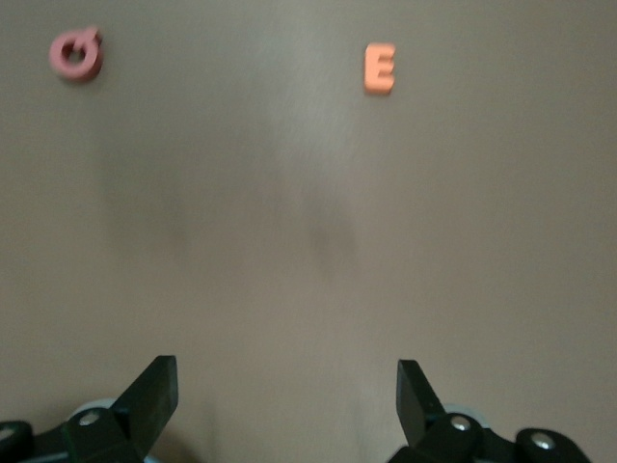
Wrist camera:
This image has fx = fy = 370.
Looking at this photo, what's the depth of the spot at (455, 27)? No need to be exact.
about 0.28m
what is distance of the spot at (390, 316) to the camera
No need to be exact.
about 0.26m
Check: the spot at (351, 112) nearer than 0.1m to camera?
no
